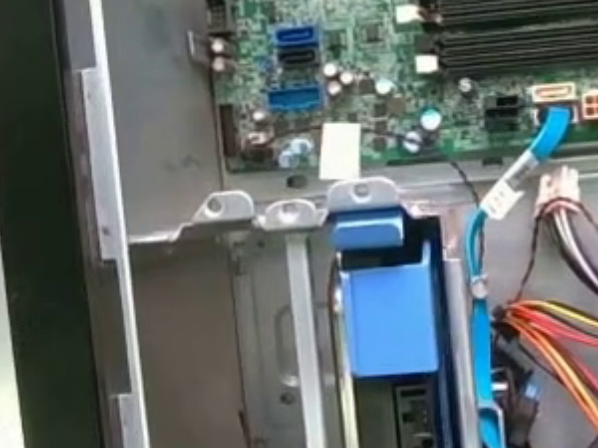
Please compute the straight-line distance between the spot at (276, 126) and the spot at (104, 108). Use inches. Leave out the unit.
5.9
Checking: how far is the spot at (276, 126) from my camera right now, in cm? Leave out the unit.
33.7
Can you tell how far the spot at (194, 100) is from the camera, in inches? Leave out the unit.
12.8
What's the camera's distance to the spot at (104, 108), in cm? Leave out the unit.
19.3
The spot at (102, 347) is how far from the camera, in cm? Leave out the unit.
19.3
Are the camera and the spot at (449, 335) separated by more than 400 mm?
nope
